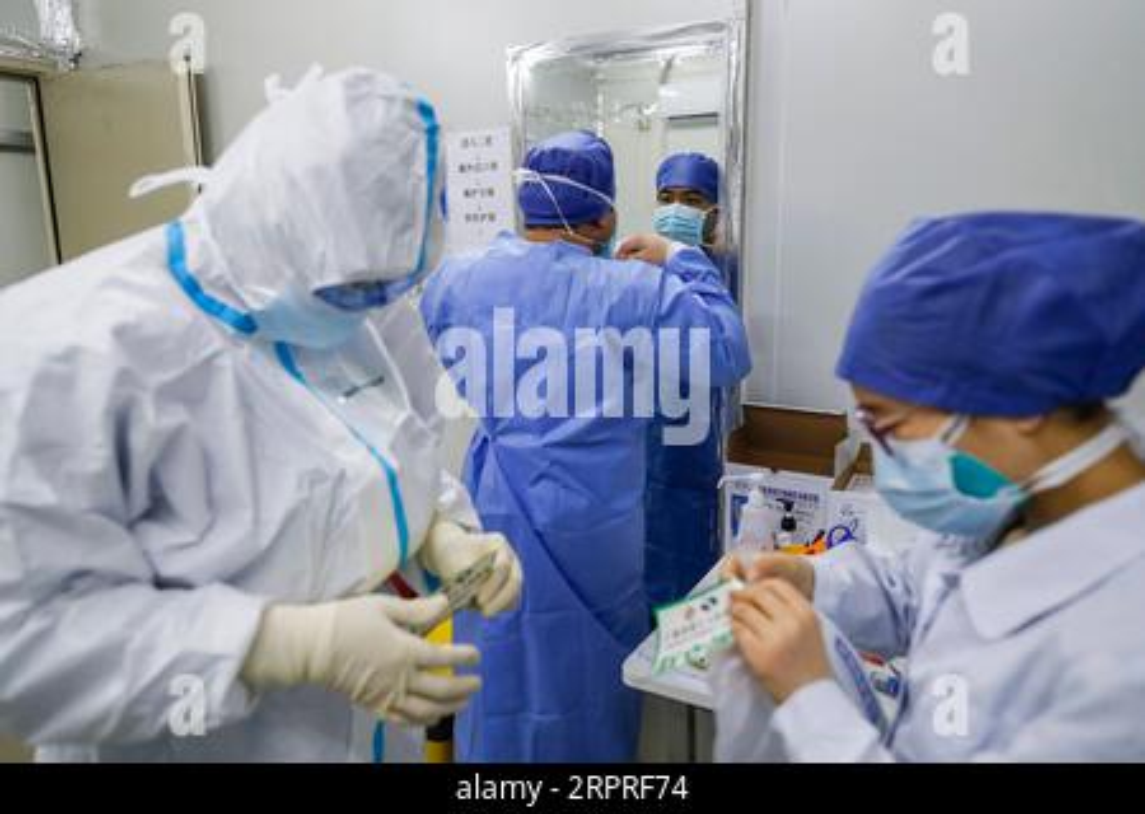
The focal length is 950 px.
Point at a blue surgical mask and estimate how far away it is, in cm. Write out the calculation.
Position in the image: (970, 482)
Edges: (879, 492), (1123, 441)
Size in pixels = sqrt((1123 - 879)^2 + (492 - 441)^2) = 249 px
Actual size: about 20.5 cm
Distance from the camera = focal length * actual size / size in pixels = 950 * 20.5 / 249 = 78.2 cm
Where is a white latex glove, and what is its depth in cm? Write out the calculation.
Position in the image: (365, 657)
Edges: (255, 639), (479, 680)
Size in pixels = sqrt((479 - 255)^2 + (680 - 639)^2) = 228 px
Actual size: about 19.7 cm
Distance from the camera = focal length * actual size / size in pixels = 950 * 19.7 / 228 = 82.1 cm
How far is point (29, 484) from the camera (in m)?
0.72
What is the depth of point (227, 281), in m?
0.83
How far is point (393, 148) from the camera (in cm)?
82.7
